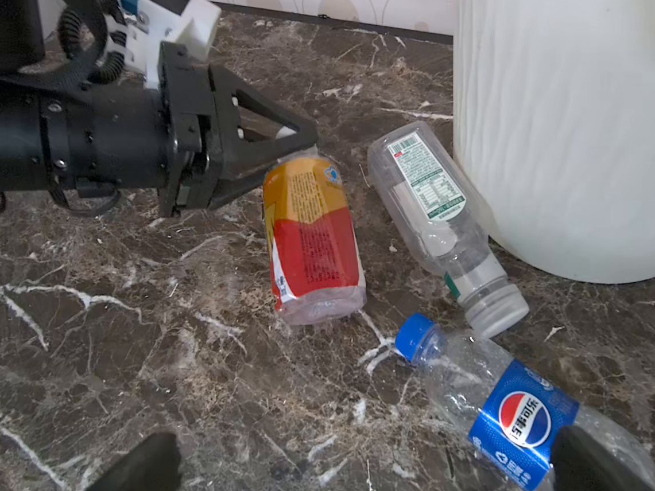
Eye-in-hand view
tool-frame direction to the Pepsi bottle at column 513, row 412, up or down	down
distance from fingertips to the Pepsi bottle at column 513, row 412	0.154 m
